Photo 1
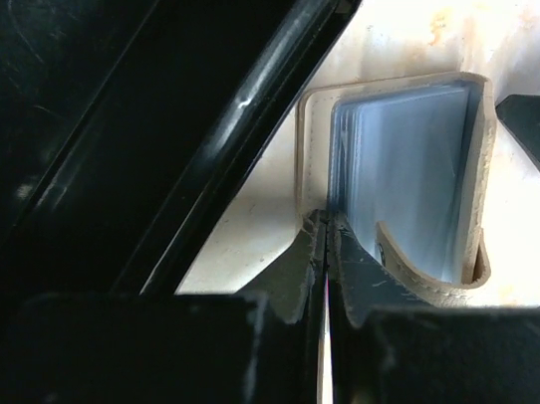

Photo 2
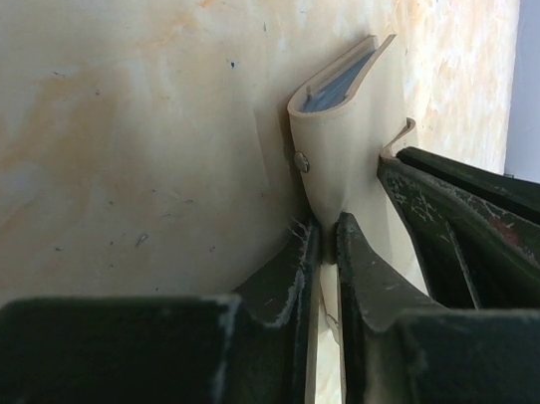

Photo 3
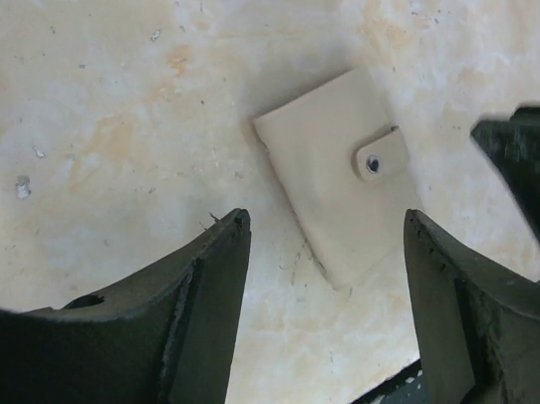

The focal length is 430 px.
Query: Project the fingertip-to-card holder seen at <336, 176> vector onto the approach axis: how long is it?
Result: 6.6 centimeters
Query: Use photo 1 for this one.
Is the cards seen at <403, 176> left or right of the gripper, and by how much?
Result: 3.0 centimeters right
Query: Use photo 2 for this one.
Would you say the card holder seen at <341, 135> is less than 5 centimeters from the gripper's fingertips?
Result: Yes
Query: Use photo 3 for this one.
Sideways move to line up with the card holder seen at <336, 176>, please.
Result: 0.6 centimeters right
